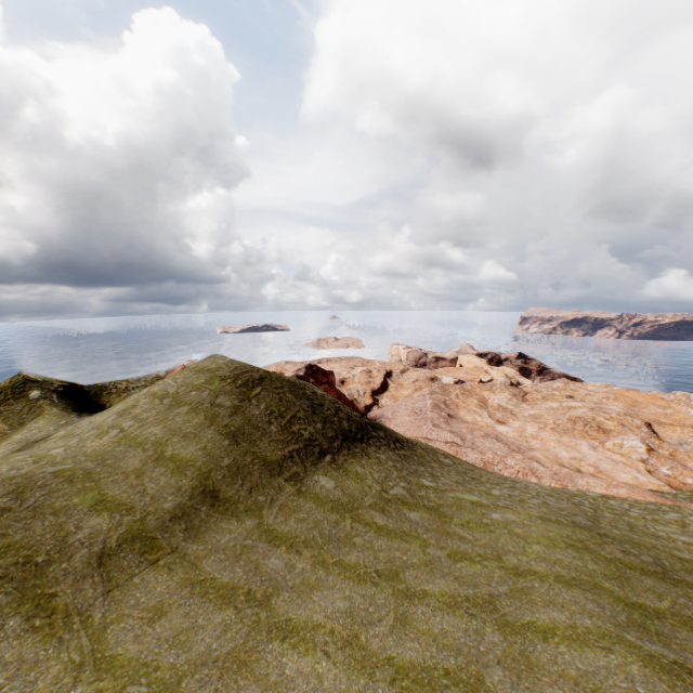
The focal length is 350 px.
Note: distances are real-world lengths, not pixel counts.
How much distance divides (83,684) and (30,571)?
173 inches

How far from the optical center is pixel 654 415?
4525 centimetres

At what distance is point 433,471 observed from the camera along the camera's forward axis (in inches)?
935

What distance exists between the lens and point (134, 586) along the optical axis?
10.7m

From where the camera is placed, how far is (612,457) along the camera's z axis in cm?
3244

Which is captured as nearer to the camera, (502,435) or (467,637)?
(467,637)

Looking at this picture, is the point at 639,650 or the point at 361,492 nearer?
the point at 639,650

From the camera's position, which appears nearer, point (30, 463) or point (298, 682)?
point (298, 682)

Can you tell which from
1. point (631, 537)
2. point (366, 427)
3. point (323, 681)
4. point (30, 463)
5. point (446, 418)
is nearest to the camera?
point (323, 681)

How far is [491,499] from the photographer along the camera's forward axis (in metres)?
19.8

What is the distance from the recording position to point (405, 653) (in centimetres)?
843

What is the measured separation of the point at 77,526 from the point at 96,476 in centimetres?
287

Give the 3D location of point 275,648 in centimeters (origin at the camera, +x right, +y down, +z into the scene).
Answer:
(-180, 764, 878)

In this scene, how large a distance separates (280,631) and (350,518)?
6.20 meters

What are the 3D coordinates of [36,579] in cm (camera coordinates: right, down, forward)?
(-902, 679, 1008)

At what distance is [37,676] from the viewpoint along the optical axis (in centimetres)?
789

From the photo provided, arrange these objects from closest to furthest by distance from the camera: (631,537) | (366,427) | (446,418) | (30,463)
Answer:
(30,463) → (631,537) → (366,427) → (446,418)

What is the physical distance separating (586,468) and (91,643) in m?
35.3

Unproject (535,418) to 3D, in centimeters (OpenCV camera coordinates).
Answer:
(2449, 933, 4491)

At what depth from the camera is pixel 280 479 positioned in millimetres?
16578

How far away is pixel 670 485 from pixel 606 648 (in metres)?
30.6

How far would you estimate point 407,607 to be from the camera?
1016cm

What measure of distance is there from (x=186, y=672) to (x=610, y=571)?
1382cm
